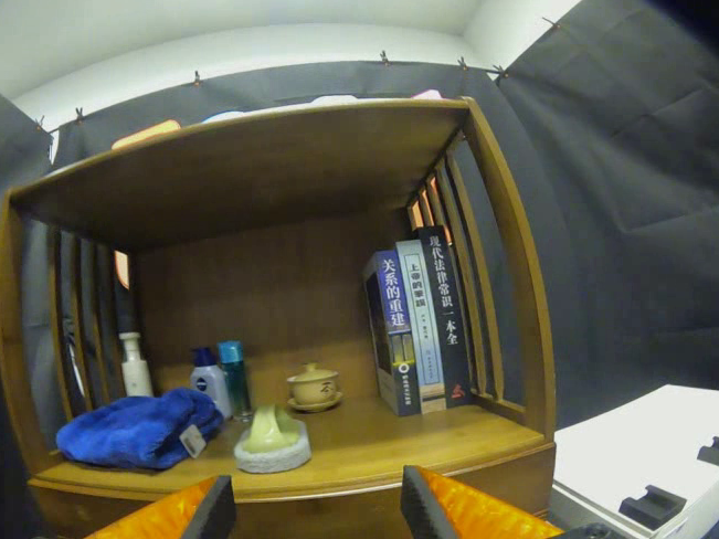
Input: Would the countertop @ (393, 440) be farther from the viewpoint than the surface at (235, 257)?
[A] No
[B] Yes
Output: A
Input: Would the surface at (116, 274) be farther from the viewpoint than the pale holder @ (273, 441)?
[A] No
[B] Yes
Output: B
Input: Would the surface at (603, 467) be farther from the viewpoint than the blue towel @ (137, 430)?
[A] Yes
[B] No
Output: A
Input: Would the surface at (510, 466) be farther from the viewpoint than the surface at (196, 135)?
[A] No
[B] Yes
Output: A
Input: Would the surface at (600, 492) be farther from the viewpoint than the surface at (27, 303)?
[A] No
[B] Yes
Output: A
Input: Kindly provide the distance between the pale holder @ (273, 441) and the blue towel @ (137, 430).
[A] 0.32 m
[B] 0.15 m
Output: B
